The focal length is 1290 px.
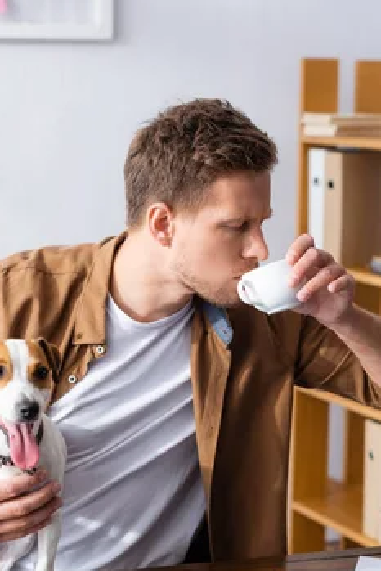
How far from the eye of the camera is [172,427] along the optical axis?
1914 mm

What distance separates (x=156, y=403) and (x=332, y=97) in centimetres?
188

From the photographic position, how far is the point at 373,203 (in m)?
3.44

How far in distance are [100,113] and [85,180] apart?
185 millimetres

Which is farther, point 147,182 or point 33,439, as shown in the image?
point 147,182

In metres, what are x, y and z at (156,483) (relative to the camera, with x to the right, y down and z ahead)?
(-0.05, 0.29, 1.90)

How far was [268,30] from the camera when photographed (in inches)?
143

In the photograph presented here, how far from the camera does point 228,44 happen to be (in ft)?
11.8

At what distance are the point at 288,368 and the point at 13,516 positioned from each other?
2.25 ft

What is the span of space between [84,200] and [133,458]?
5.56ft

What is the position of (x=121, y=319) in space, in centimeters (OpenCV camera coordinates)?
(-10, 5, 192)

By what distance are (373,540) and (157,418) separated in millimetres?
1509

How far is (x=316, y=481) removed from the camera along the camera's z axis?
142 inches

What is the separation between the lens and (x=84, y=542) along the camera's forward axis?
1.83 metres

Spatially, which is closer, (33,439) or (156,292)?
(33,439)

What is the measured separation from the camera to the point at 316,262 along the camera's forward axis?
168cm

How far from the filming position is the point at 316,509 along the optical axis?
3.49 meters

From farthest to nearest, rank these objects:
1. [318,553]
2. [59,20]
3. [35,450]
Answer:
[59,20]
[318,553]
[35,450]

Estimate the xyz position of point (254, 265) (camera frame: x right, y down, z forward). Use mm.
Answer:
(93, -29, 1888)

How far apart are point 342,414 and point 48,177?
3.72ft

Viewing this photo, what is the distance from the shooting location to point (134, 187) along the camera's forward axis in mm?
1967

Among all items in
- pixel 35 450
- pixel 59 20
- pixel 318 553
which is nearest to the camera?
pixel 35 450

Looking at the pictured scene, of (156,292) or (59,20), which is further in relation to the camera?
(59,20)
